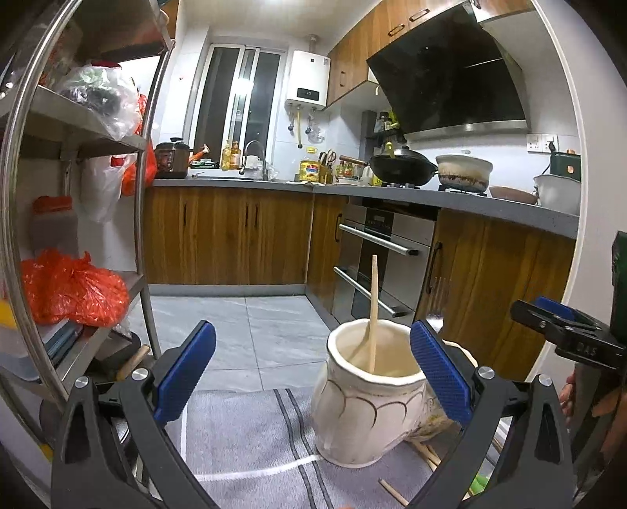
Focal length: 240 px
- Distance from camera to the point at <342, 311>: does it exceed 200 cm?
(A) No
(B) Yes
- A
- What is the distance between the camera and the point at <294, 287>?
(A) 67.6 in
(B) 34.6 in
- A
